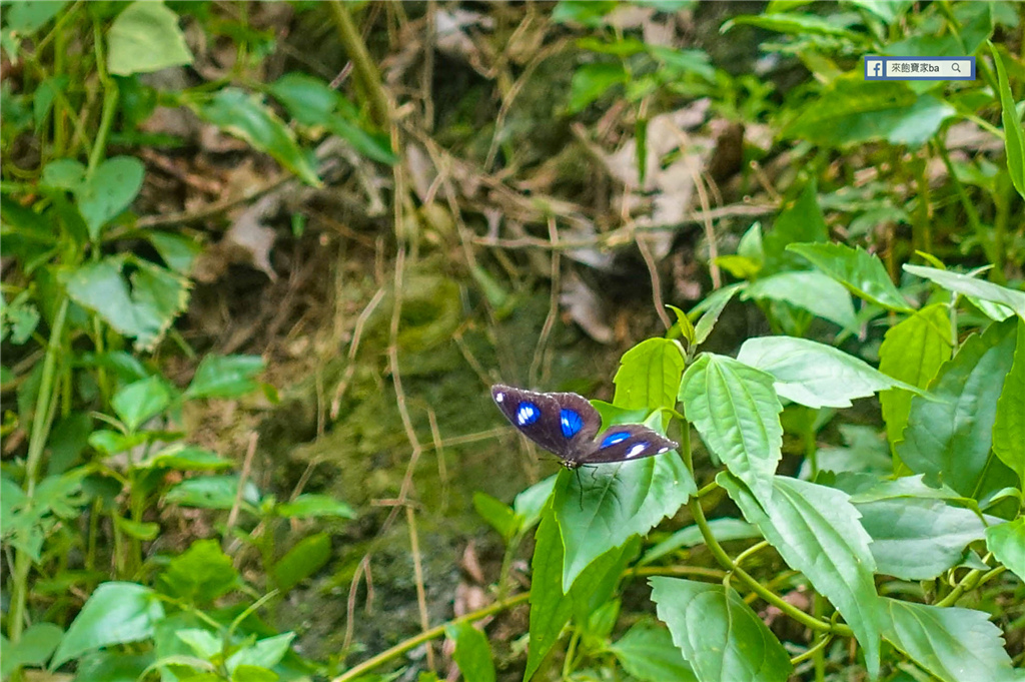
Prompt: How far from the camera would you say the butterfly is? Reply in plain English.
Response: The camera sees the butterfly at a depth of 0.34 m.

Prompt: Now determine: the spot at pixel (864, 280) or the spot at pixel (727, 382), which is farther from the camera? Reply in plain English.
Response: Depth comparison of the spot at pixel (864, 280) and the spot at pixel (727, 382): the farther is the spot at pixel (864, 280).

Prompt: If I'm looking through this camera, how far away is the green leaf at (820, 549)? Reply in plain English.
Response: Measured from the camera, the green leaf at (820, 549) is 0.34 m away.

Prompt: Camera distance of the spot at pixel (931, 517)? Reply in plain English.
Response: The camera is separated from the spot at pixel (931, 517) by 0.38 m.

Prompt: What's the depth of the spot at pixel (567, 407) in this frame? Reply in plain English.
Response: In this image, the depth of the spot at pixel (567, 407) is roughly 0.34 m.

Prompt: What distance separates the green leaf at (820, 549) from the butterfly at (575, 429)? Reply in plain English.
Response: The green leaf at (820, 549) and the butterfly at (575, 429) are 0.09 m apart.

